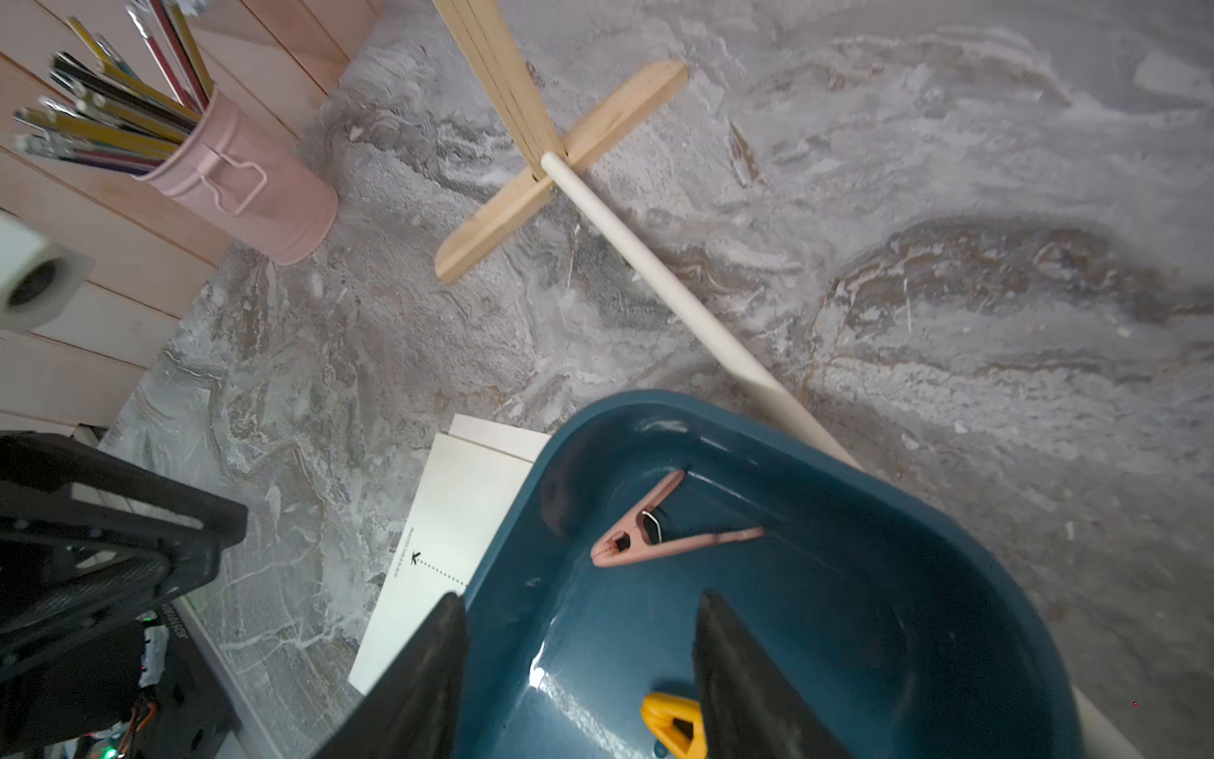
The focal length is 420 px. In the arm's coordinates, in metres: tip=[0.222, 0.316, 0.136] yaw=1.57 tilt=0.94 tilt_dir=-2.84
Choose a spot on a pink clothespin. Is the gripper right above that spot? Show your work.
Pink clothespin: pixel (656, 532)
Where the gripper would land: (682, 596)
Gap right in the image ≈ -0.010 m
Gap up in the image ≈ 0.026 m
Image right, in the arm's axes = (cos(yaw), sin(yaw)) = (cos(1.57), sin(1.57)) = (0.001, 1.000)
Image up, in the arm's axes = (-sin(yaw), cos(yaw)) = (-1.000, 0.001)
Move = gap right × image right + gap up × image up = -0.010 × (0.001, 1.000) + 0.026 × (-1.000, 0.001) = (-0.026, -0.010) m
Target = tip + move = (0.222, 0.316) + (-0.026, -0.010) = (0.196, 0.306) m
Distance to move = √((-0.026)² + (-0.010)²) = 0.028 m
Lined up (within 0.02 m)? 0.028 ≥ 0.02, so no
